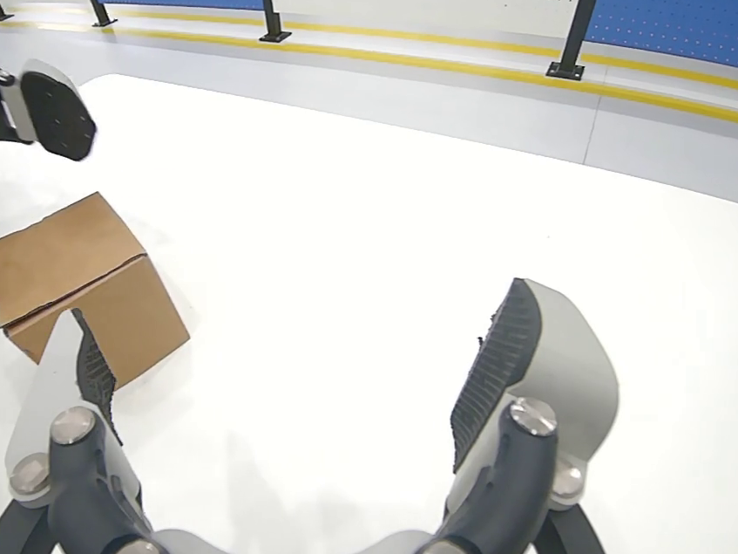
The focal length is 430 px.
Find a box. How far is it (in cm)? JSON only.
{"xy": [81, 256], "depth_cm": 23.2}
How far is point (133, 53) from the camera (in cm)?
243.2
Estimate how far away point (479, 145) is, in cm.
40.0
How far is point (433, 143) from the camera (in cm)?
41.2
